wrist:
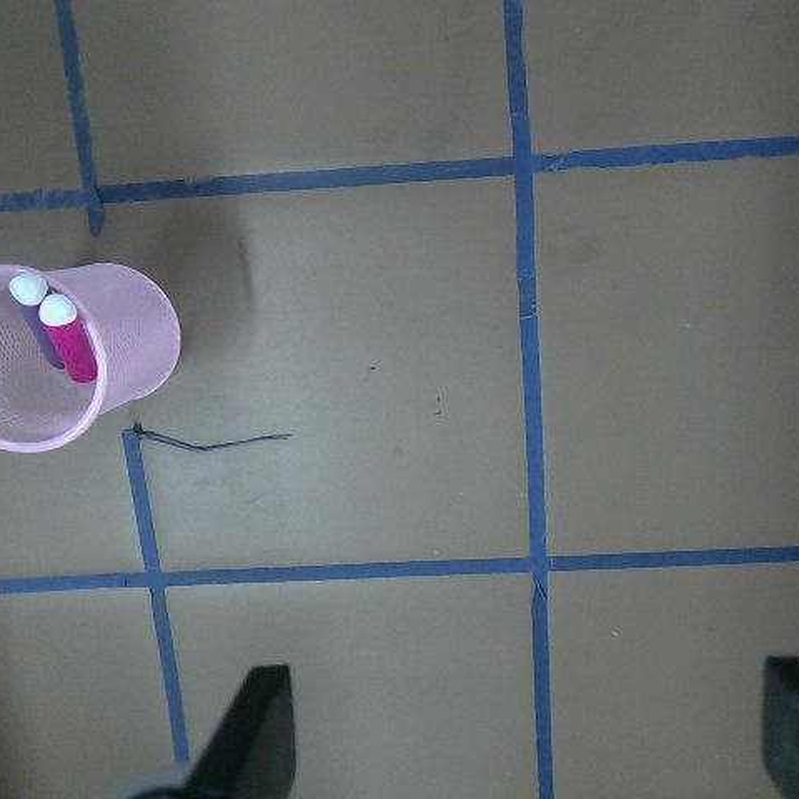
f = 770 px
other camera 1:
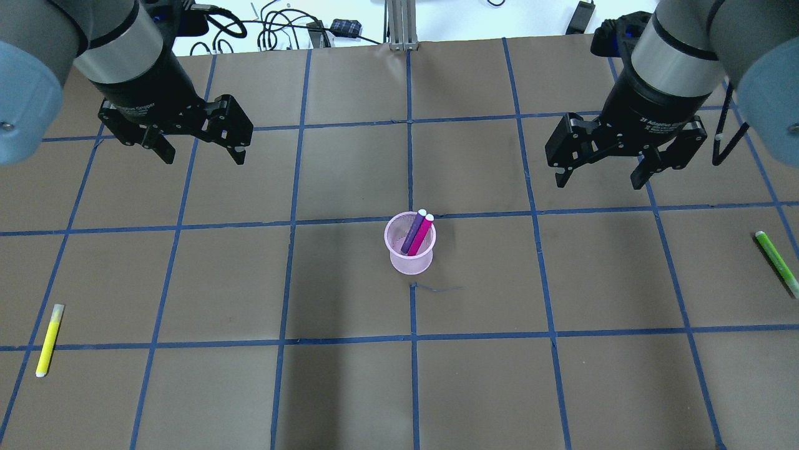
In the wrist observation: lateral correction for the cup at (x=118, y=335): Left.
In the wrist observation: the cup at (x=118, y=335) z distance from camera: 38.4 centimetres.
